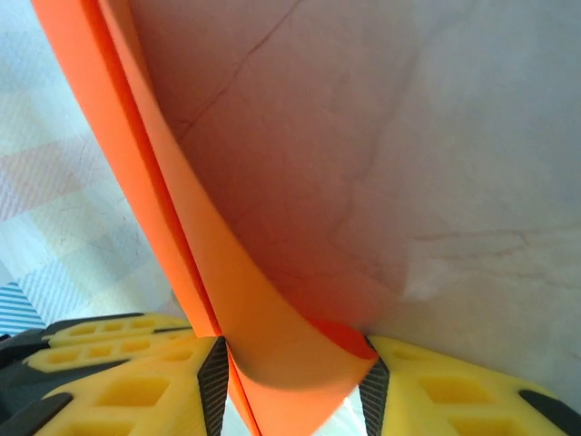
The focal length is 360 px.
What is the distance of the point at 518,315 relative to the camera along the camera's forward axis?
6.3 cm

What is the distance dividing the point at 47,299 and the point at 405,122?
44.3 cm

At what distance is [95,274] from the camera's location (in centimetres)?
22.1

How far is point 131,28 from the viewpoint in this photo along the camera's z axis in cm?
8.9

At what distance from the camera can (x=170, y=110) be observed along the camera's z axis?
9.7cm

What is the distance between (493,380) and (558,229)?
0.031m

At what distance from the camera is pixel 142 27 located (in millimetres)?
88

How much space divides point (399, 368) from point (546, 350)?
2.6 centimetres

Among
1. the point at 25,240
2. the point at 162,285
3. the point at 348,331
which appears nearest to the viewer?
the point at 348,331

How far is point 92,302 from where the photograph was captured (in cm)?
26.4

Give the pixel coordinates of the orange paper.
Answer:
[195, 246]

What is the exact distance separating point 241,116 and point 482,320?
0.066m

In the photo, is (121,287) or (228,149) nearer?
(228,149)

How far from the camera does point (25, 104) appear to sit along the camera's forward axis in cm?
16.1

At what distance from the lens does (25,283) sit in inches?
17.18

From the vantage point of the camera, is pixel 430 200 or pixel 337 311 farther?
pixel 337 311

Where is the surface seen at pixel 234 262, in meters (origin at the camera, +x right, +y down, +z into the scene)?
(-0.014, 0.012, 0.097)

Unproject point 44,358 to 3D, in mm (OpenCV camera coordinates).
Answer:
(-87, 50, 126)
